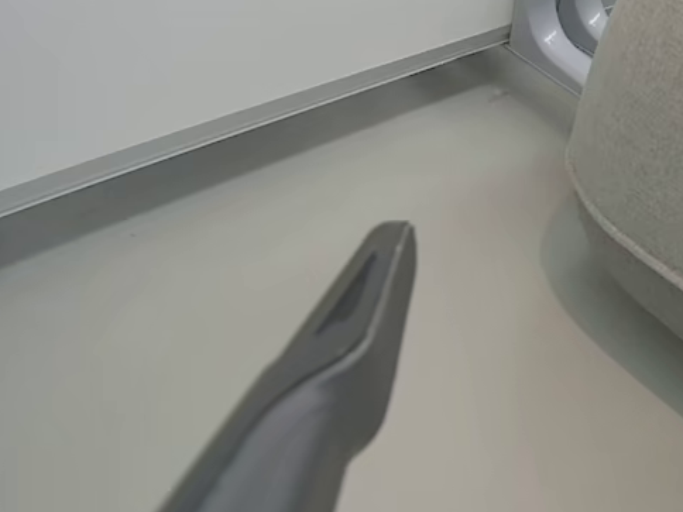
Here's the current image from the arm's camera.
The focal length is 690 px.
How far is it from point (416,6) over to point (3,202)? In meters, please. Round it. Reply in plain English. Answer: Point (3,202) lies at a distance from point (416,6) of about 0.34 metres.
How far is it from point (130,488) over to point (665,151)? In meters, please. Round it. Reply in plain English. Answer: Point (665,151) lies at a distance from point (130,488) of about 0.36 metres.
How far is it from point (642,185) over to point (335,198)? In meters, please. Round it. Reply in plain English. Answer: Point (335,198) lies at a distance from point (642,185) of about 0.29 metres.
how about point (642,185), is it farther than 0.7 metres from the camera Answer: No
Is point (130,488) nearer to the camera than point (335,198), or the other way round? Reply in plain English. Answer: Comparing how far point (335,198) and point (130,488) are from the camera, the nearer is point (130,488).
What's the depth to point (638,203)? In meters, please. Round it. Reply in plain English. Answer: Point (638,203) sits 0.39 metres from the camera.
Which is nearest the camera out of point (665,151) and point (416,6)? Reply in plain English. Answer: Comparing point (665,151) with point (416,6), the nearer to the camera is point (665,151).
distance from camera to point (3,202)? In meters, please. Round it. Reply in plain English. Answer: Point (3,202) sits 0.52 metres from the camera.
